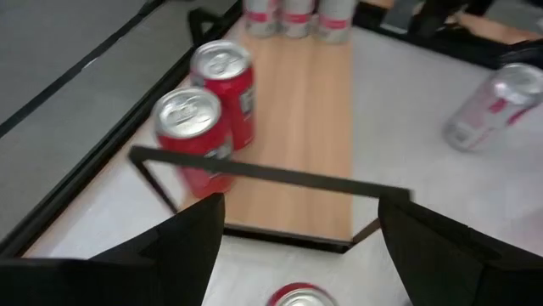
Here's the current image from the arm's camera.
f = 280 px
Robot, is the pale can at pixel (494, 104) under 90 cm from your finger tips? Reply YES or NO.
YES
